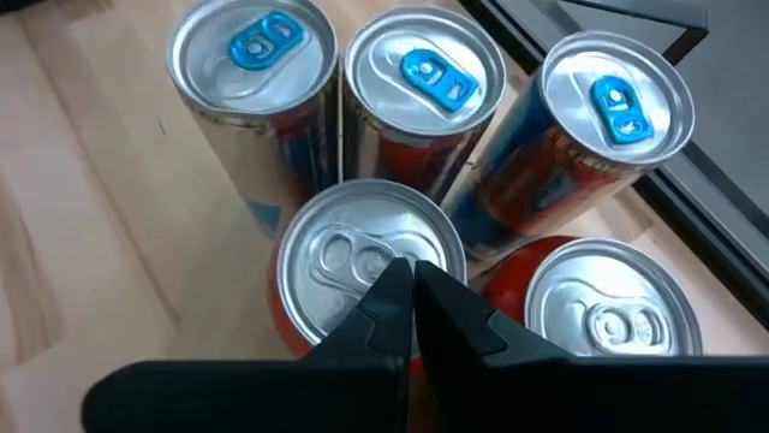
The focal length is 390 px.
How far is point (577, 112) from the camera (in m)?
0.125
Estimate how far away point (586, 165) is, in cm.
12.7
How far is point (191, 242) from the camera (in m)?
0.276
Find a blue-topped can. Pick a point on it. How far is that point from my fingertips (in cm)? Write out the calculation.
Where the fingertips would meet: at (419, 280), depth ≈ 10.9 cm
Blue-topped can: at (252, 60), depth ≈ 12.0 cm
Forward = object depth − fingertip depth = 12.0 − 10.9 = 1.1 cm
Right of the fingertips ≈ -5.0 cm
Down from the fingertips ≈ -6.6 cm
Straight-line distance = √(forward² + right² + down²) = √(1.1² + (-5.0)² + (-6.6)²) = 8.4 cm
